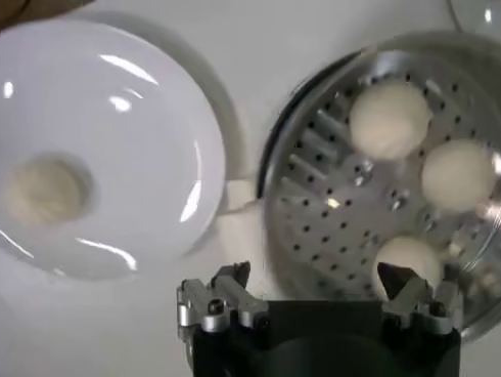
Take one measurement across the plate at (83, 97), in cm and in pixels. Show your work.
Physical span ≈ 32.3 cm
Opposite edges: (96, 24), (96, 279)
Apparent span = 279 − 24 = 255 px
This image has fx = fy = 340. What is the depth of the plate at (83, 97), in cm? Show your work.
Depth = focal length × physical span / apparent span = 340 × 32.3 / 255 = 43.1 cm
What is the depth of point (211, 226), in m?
0.48
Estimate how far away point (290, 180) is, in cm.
34.0
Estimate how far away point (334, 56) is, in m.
0.46
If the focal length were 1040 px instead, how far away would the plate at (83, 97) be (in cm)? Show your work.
Depth = focal length × physical span / apparent span = 1040 × 32.3 / 255 = 131.7 cm
